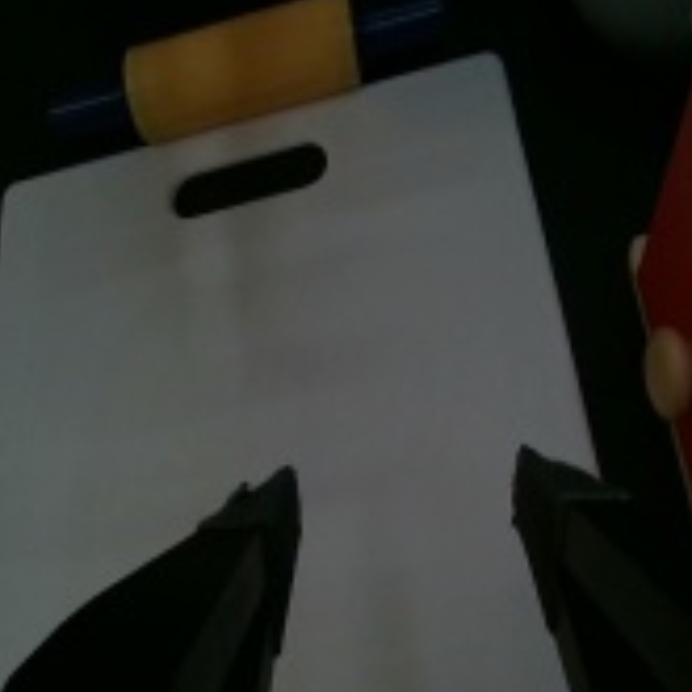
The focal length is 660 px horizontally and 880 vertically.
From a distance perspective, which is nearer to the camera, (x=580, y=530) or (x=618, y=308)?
(x=580, y=530)

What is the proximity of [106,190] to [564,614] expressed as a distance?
298mm

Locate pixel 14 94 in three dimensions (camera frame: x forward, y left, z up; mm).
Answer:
(390, 189, 107)

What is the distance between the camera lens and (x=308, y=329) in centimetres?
29.6

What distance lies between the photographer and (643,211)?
0.951ft

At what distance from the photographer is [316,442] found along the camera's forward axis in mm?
275

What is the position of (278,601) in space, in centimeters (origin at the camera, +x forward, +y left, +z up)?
(13.0, 1.3, -3.8)

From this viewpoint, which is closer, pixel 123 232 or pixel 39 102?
pixel 123 232

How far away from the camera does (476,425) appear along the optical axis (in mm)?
265

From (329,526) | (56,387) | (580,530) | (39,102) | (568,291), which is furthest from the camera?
(39,102)

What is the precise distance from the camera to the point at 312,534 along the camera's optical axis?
0.260 meters

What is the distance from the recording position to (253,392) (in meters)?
0.289

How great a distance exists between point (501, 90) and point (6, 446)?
0.266 meters

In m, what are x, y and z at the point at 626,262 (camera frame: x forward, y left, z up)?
(0.282, -0.122, 0.027)

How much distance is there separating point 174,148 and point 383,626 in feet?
0.696

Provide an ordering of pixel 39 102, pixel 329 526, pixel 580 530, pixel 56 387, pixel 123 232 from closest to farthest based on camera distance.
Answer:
1. pixel 580 530
2. pixel 329 526
3. pixel 56 387
4. pixel 123 232
5. pixel 39 102

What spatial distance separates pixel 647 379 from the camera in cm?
21.0

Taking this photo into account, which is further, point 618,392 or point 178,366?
point 178,366

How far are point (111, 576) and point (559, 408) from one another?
0.191 m

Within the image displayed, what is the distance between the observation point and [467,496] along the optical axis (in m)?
0.255

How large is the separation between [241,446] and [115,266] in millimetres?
104

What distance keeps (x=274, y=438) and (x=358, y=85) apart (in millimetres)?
146

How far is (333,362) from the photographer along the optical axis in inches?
11.32
